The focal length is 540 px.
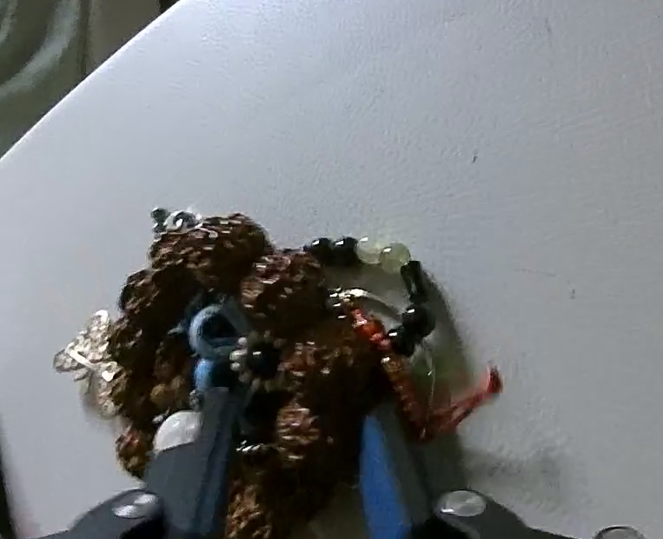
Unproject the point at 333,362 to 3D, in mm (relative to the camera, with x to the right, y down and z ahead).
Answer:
(0, 19, 108)

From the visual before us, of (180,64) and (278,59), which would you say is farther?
(180,64)

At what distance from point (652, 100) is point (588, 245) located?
0.039m

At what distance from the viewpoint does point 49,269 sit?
0.208 metres

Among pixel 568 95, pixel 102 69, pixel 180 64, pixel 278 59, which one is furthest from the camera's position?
pixel 102 69

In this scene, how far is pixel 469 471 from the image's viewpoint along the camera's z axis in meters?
0.114

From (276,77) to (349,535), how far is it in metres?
0.135

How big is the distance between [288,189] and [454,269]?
0.180 ft

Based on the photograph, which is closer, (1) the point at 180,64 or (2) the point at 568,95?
(2) the point at 568,95

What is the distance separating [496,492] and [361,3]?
0.140m

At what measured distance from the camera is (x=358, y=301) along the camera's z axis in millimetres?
134

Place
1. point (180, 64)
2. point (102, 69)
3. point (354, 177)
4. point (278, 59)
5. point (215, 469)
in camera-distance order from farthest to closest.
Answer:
point (102, 69), point (180, 64), point (278, 59), point (354, 177), point (215, 469)

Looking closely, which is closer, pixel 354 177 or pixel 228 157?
pixel 354 177

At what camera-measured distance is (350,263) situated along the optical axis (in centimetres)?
13.7

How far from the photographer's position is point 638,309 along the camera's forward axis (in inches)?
3.99

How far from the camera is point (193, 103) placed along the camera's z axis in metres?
0.179

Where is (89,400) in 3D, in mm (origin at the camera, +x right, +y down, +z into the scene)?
(-89, 49, 181)

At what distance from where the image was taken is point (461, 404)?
0.118 m

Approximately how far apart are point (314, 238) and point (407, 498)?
8.0 cm

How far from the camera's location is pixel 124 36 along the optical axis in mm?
632

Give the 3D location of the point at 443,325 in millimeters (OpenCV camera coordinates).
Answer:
(26, 13, 124)

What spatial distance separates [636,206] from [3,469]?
0.873 feet

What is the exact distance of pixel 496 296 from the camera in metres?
0.119
